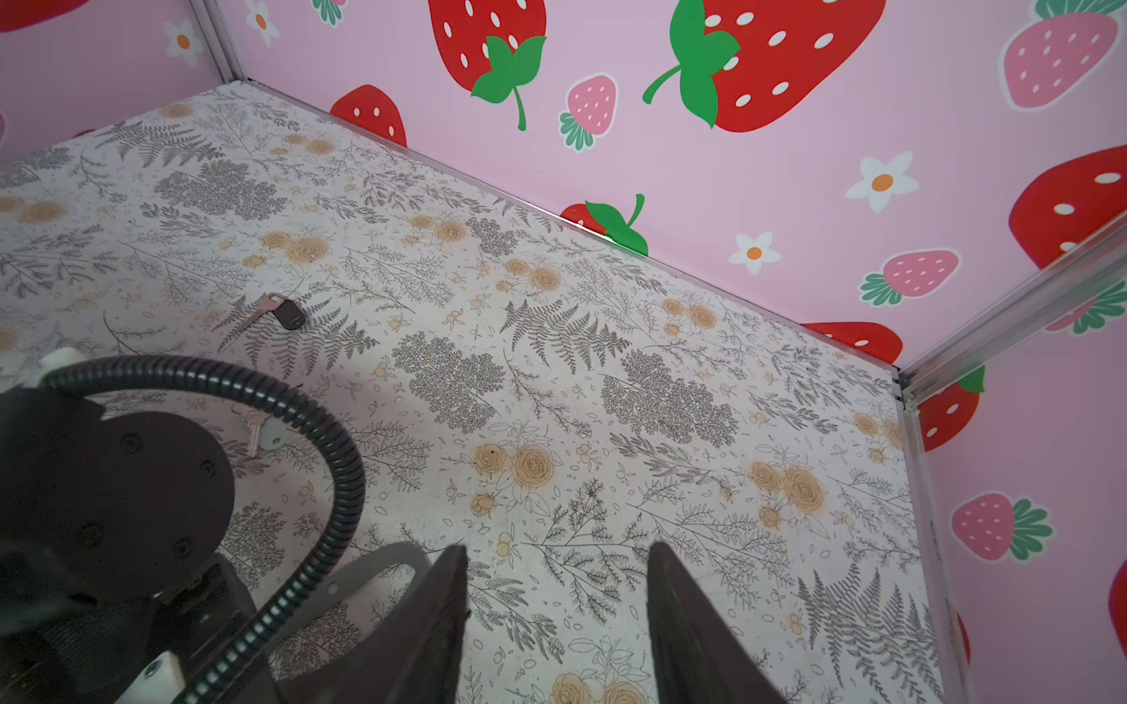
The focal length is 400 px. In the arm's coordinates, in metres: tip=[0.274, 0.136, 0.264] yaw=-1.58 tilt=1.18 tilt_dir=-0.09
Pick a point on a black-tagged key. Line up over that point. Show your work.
Black-tagged key: pixel (287, 314)
Spot straight below the gripper: (490, 656)
Gap right in the image ≈ -0.238 m
Gap up in the image ≈ 0.269 m
Image right, in the arm's axes = (cos(yaw), sin(yaw)) = (cos(-1.58), sin(-1.58)) = (-0.009, -1.000)
Image up, in the arm's axes = (-sin(yaw), cos(yaw)) = (1.000, -0.009)
Move = gap right × image right + gap up × image up = -0.238 × (-0.009, -1.000) + 0.269 × (1.000, -0.009) = (0.271, 0.236) m
New position = tip + move = (0.274, 0.136) + (0.271, 0.236) = (0.545, 0.372) m
Length of the move = √(0.271² + 0.236²) = 0.359 m
Lined up before moving (within 0.02 m)? 0.359 ≥ 0.02, so no
